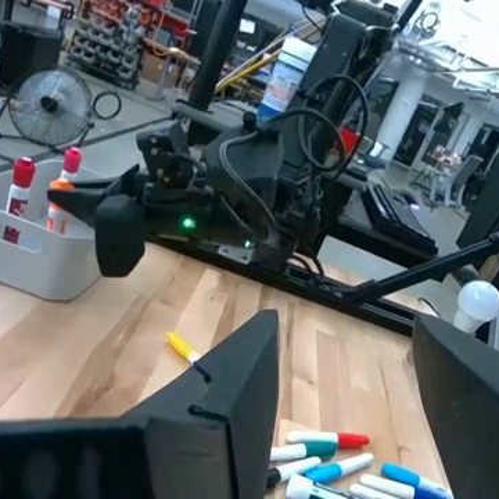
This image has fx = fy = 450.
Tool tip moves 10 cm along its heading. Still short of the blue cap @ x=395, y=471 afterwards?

yes

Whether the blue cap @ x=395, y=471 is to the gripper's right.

yes

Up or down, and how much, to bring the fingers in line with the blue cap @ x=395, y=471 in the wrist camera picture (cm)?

down by 28.6 cm

